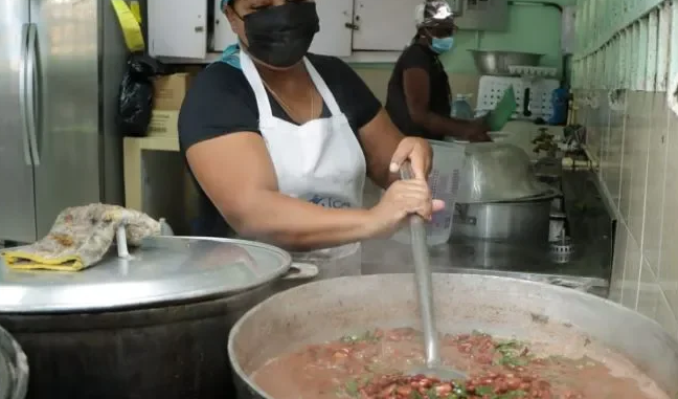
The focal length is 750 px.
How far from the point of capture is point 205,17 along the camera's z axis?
479 cm

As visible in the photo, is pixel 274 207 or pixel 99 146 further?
pixel 99 146

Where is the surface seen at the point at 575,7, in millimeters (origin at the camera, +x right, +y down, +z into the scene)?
(1366, -1104, 4229)

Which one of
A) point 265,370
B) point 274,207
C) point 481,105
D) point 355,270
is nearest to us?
point 265,370

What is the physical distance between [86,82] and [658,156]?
13.0ft

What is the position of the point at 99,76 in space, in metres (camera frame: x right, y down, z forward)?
(-1.41, -0.72, 4.46)

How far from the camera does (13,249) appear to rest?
99cm

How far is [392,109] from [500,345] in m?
2.31

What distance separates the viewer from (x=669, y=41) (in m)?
1.03

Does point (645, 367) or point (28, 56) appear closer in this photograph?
point (645, 367)

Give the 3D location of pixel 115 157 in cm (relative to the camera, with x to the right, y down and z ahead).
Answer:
(-139, -26, 473)

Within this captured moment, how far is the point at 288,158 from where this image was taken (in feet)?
5.27

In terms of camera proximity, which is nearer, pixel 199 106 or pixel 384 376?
pixel 384 376

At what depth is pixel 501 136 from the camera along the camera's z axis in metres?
3.09

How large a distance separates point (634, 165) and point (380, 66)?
3643mm

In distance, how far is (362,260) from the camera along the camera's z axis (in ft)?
5.70

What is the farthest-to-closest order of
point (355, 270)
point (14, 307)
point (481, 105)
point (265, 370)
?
point (481, 105), point (355, 270), point (265, 370), point (14, 307)

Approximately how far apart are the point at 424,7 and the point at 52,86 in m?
2.40

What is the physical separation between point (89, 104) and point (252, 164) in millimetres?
3339

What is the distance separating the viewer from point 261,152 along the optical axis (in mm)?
1494

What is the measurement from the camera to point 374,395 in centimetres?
86

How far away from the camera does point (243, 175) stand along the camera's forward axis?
1450mm

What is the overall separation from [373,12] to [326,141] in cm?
308
